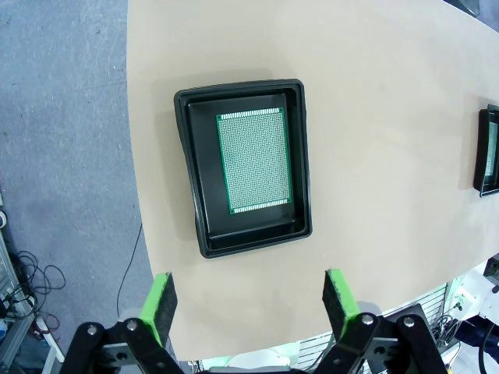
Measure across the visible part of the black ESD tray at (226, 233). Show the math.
Physical size ≈ 13.2 cm
Edge pixels: (189, 174), (307, 158)
Apparent size = √((307 - 189)² + (174 - 158)²) = 119 px
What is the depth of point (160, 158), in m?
0.305
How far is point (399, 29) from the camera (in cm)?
33.1
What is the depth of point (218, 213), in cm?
33.6
